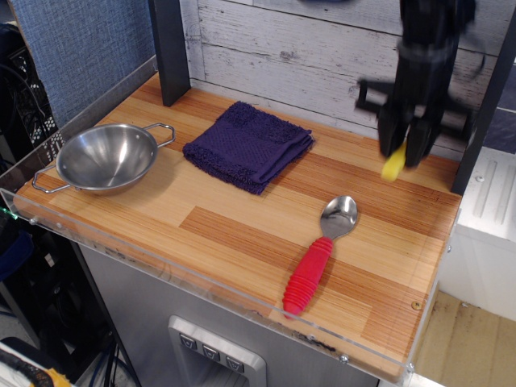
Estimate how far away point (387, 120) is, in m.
0.41
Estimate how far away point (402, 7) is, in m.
0.36
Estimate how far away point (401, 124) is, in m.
0.43
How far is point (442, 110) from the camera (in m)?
0.38
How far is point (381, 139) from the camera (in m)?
0.43
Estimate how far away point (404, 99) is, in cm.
39.1
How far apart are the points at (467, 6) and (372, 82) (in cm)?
9.4
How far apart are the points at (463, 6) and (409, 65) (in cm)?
5.4
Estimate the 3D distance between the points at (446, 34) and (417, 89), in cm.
4.4
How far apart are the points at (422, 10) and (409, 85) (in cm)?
5.9
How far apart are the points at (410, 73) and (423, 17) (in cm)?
4.5
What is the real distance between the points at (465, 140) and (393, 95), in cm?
6.7
